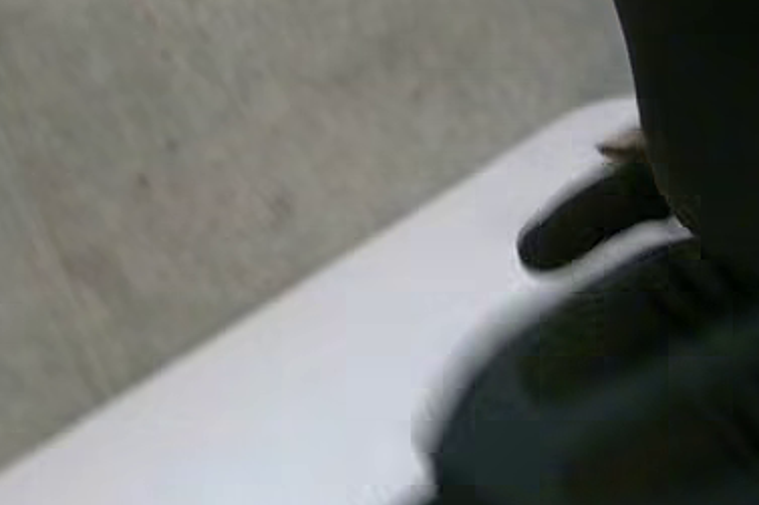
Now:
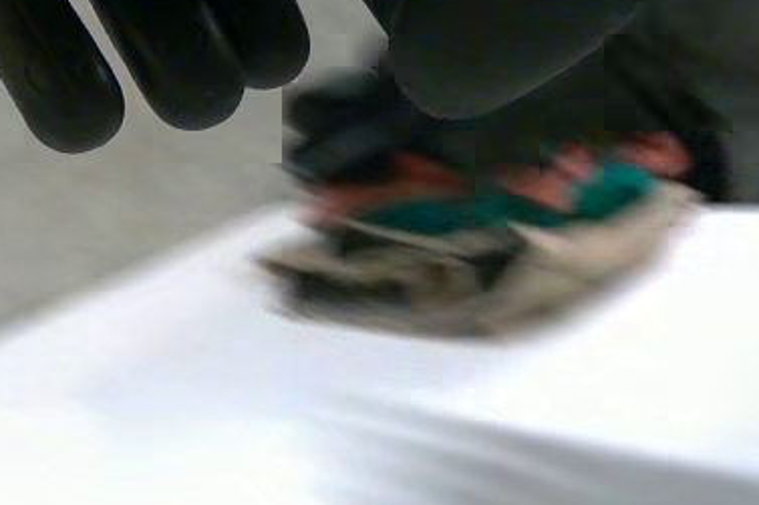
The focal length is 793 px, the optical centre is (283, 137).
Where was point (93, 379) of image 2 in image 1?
[482, 263]
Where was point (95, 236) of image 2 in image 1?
[432, 150]
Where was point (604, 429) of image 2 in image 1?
out of view
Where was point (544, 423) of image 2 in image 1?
out of view
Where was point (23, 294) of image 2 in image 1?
[382, 207]
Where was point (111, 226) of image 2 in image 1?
[444, 140]
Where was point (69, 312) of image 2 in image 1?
[423, 219]
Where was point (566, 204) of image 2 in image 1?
out of view
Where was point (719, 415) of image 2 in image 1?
out of view
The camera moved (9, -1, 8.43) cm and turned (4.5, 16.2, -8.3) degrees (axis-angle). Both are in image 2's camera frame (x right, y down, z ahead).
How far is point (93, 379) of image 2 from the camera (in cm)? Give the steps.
In image 1: (482, 263)
Lens distortion: small
Without the rotation = (482, 263) rotated by (-4.5, -16.2, 8.3) degrees = (231, 335)
Disparity in x = 231 − 93 = 138 px
Pixels from centre = 231 − 283 = -52 px
Depth = (focal length × move right − pixels from centre × move ahead) / disparity = (793 × 9 − (-52) × 8.43) / 138 = (7137 − (-438.36)) / 138 = 7575.36 / 138 = 54.9 cm
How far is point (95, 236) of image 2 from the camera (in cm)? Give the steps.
In image 1: (432, 150)
Lens distortion: small
Without the rotation = (432, 150) rotated by (-4.5, -16.2, 8.3) degrees = (199, 217)
Disparity in x = 199 − 95 = 104 px
Pixels from centre = 199 − 283 = -84 px
Depth = (focal length × move right − pixels from centre × move ahead) / disparity = (793 × 9 − (-84) × 8.43) / 104 = (7137 − (-708.12)) / 104 = 7845.12 / 104 = 75.4 cm
